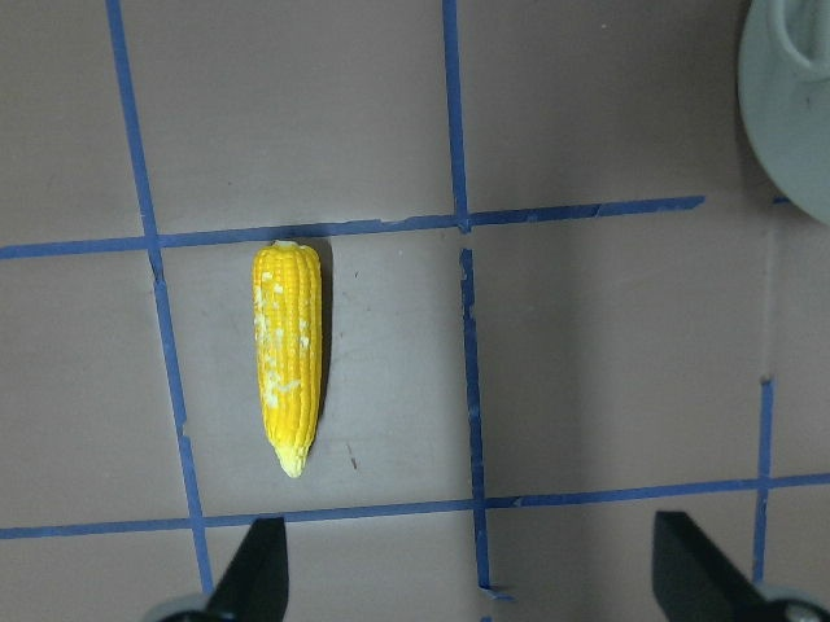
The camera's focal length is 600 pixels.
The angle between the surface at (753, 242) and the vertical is 90 degrees.
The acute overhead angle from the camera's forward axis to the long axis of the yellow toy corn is 1 degree.
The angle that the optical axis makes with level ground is 78 degrees.
